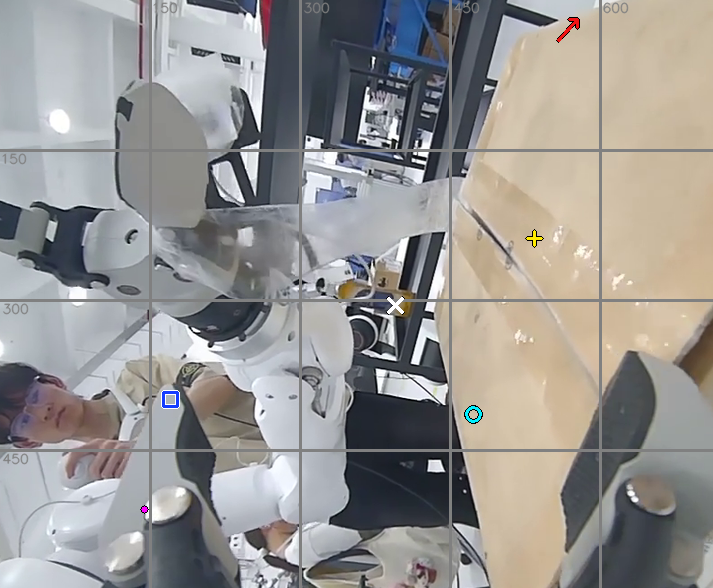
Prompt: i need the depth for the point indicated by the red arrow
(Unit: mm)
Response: 212

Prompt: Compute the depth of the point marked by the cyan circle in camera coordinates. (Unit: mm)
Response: 236

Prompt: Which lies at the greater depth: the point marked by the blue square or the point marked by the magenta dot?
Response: point marked by the blue square

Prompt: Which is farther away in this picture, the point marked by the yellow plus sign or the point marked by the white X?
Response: point marked by the white X

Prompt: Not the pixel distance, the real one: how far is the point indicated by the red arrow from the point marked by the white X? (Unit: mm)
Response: 784

